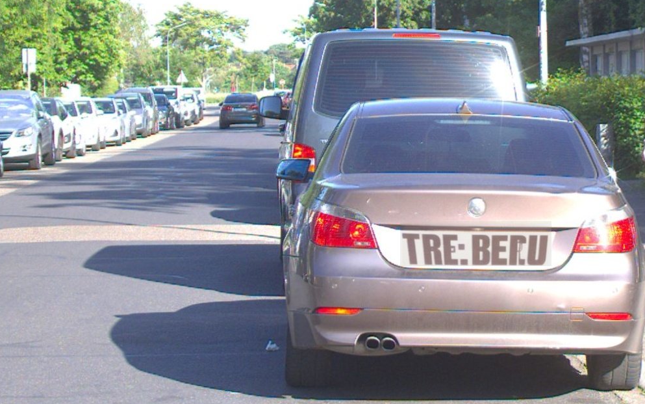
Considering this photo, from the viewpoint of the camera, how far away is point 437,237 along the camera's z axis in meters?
10.1

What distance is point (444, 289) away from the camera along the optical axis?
10.3 metres

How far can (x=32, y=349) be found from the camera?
13144mm

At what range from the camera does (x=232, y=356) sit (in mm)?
12909

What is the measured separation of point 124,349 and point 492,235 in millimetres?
3685

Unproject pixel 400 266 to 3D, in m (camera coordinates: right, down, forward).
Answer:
(0.36, 0.30, 10.36)

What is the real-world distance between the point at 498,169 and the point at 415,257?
91 cm

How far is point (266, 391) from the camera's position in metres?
11.2

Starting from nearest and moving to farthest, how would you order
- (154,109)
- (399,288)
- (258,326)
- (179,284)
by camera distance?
(399,288)
(258,326)
(179,284)
(154,109)

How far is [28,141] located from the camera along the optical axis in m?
44.7

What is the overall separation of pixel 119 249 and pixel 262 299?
5.22 m

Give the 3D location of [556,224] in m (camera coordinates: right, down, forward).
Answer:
(1.09, 0.10, 10.35)

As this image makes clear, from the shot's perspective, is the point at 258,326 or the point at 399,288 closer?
the point at 399,288

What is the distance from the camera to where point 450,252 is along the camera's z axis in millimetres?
10395

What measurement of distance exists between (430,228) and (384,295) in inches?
14.8

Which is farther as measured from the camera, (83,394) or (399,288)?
(83,394)

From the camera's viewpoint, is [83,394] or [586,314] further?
[83,394]

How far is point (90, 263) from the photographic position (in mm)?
19440

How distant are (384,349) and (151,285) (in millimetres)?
7004

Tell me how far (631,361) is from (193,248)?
10.8 meters

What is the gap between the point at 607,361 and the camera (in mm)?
11327

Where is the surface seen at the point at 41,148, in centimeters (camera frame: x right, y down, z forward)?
(-564, -106, 4494)

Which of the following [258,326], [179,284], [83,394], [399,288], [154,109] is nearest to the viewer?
[399,288]
